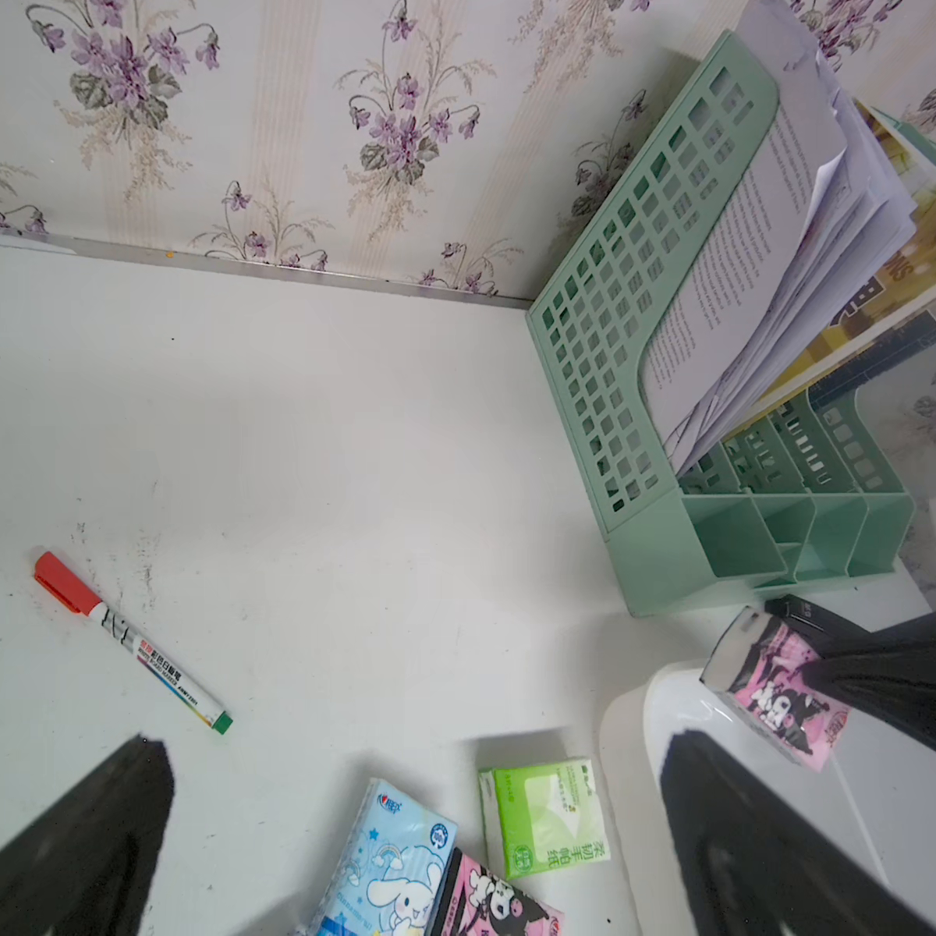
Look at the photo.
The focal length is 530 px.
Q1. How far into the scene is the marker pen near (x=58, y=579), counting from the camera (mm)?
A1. 303 mm

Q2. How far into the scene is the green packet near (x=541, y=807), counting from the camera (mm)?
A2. 322 mm

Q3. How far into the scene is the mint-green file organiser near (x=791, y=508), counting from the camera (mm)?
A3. 473 mm

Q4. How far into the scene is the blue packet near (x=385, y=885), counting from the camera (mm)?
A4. 275 mm

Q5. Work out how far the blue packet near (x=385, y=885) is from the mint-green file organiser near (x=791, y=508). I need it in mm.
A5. 438 mm

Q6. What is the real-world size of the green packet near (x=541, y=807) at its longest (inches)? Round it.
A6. 3 in

